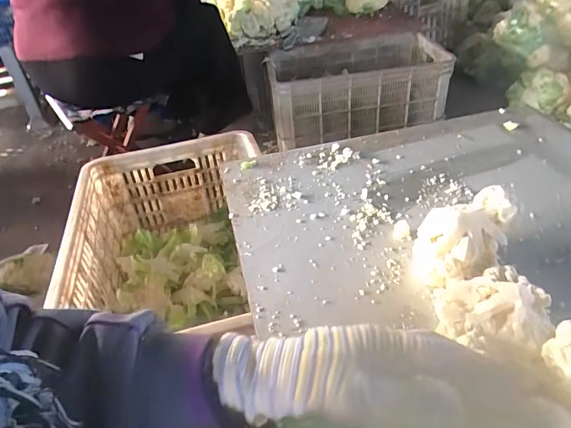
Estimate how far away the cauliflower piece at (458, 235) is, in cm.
48.0
